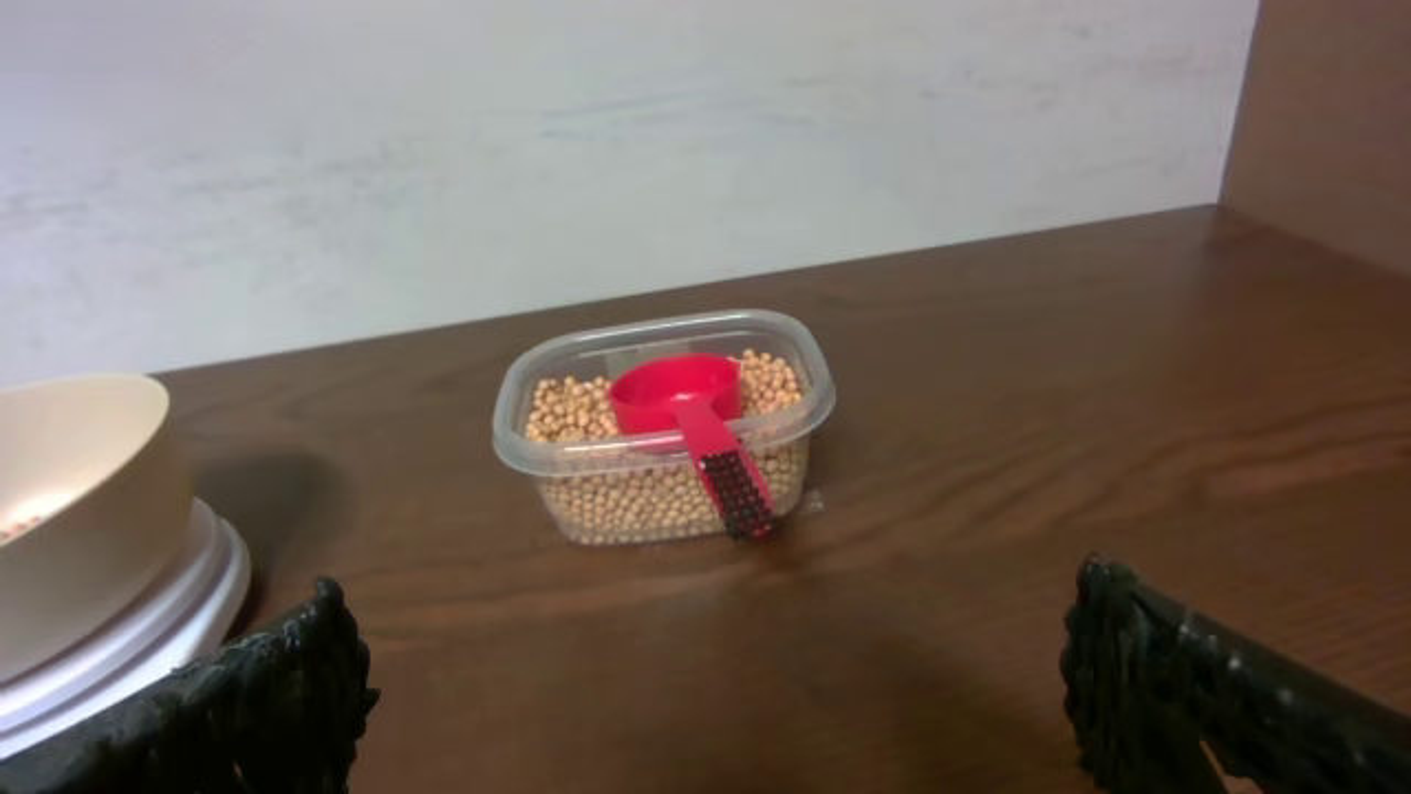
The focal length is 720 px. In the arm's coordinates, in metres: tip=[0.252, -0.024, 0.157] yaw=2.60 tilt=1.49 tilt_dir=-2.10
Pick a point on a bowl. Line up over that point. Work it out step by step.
Bowl: pixel (111, 521)
Spot straight below the gripper: below the picture
Gap right in the picture ≈ -0.238 m
Gap up in the picture ≈ 0.147 m
Picture right, in the arm's axes = (cos(yaw), sin(yaw)) = (cos(2.60), sin(2.60)) = (-0.857, 0.516)
Picture up, in the arm's axes = (-sin(yaw), cos(yaw)) = (-0.516, -0.857)
Move = gap right · picture right + gap up · picture up = -0.238 · (-0.857, 0.516) + 0.147 · (-0.516, -0.857) = (0.128, -0.249) m
Goal = tip + move = (0.252, -0.024) + (0.128, -0.249) = (0.380, -0.273) m
Length of the move = √(0.128² + (-0.249)²) = 0.280 m
Lined up before moving (within 0.02 m)? 0.280 ≥ 0.02, so no
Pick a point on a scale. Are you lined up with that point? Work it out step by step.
Scale: pixel (164, 631)
Spot straight below the gripper: below the picture
Gap right in the picture ≈ -0.247 m
Gap up in the picture ≈ 0.147 m
Picture right, in the arm's axes = (cos(yaw), sin(yaw)) = (cos(2.60), sin(2.60)) = (-0.857, 0.516)
Picture up, in the arm's axes = (-sin(yaw), cos(yaw)) = (-0.516, -0.857)
Move = gap right · picture right + gap up · picture up = -0.247 · (-0.857, 0.516) + 0.147 · (-0.516, -0.857) = (0.136, -0.253) m
Goal = tip + move = (0.252, -0.024) + (0.136, -0.253) = (0.388, -0.277) m
Length of the move = √(0.136² + (-0.253)²) = 0.287 m
Lined up (within 0.02 m)? 0.287 ≥ 0.02, so no
